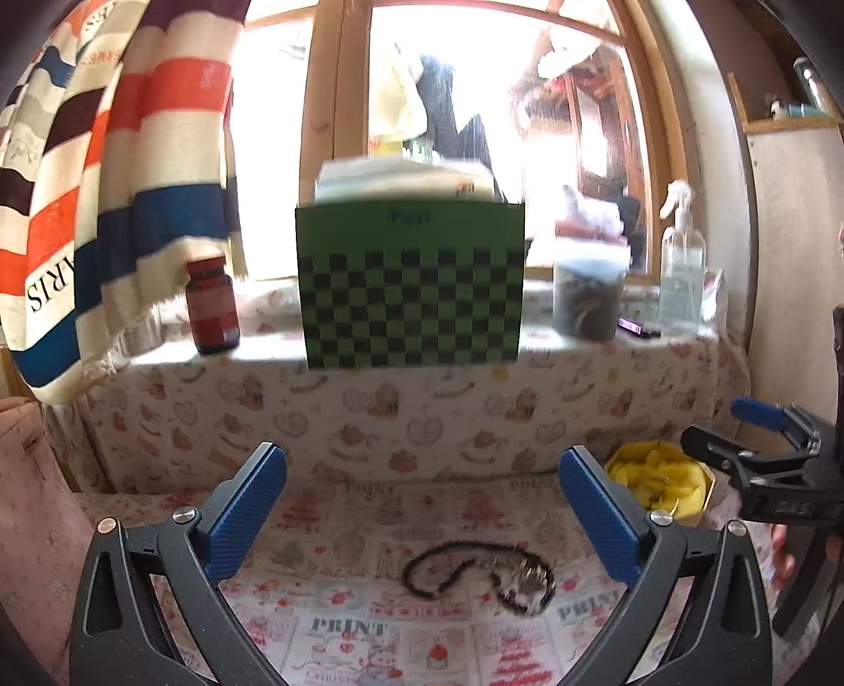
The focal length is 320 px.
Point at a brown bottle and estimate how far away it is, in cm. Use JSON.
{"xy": [211, 304], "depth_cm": 27.6}
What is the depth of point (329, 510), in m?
0.28
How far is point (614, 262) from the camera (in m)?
0.28
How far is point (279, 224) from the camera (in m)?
0.41
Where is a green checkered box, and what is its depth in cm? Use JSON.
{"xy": [411, 290], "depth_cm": 23.6}
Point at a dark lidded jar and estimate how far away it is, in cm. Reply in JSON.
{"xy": [588, 293], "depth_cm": 29.5}
